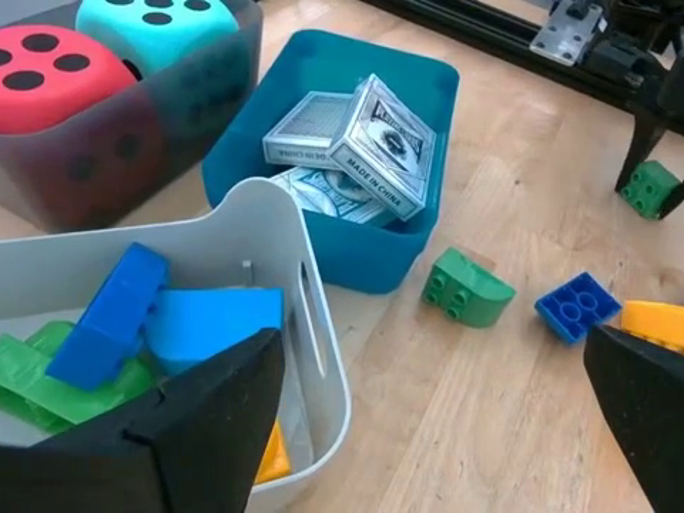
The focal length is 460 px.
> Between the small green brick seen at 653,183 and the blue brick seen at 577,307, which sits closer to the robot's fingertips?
the blue brick
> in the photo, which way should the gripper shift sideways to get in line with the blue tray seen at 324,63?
left
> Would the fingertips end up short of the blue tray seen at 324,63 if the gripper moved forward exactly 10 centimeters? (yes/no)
yes
